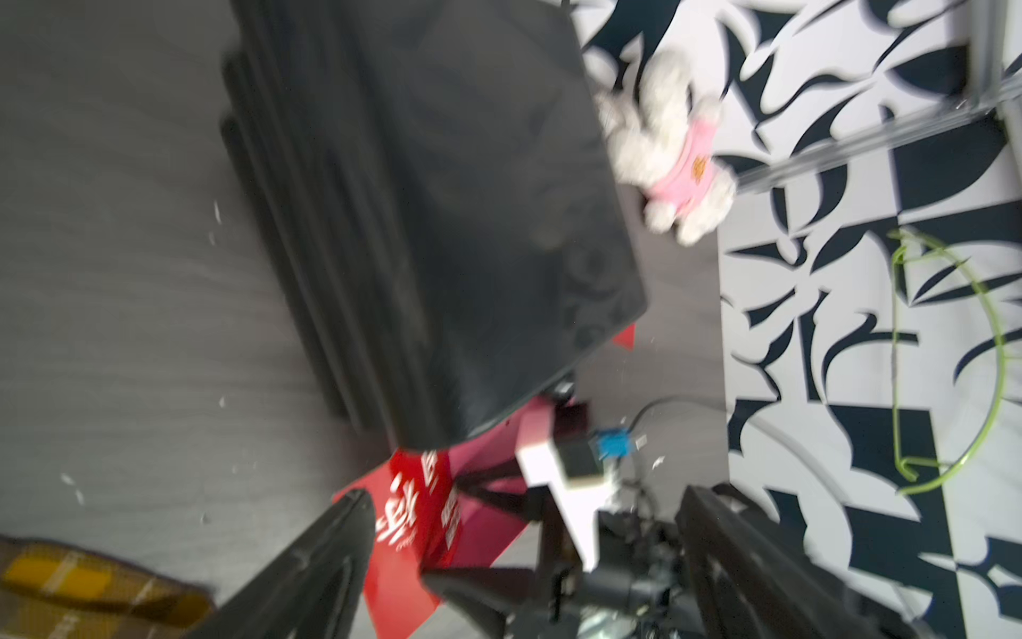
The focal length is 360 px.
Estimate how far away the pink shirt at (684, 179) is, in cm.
62.8
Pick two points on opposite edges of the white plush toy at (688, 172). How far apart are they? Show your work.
Real size: about 25.3 cm
Opposite edges: (640, 96), (720, 222)
Apparent size = sqrt((720 - 640)^2 + (222 - 96)^2) = 149 px
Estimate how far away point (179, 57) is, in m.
0.243
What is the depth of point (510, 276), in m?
0.170
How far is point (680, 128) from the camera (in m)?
0.540
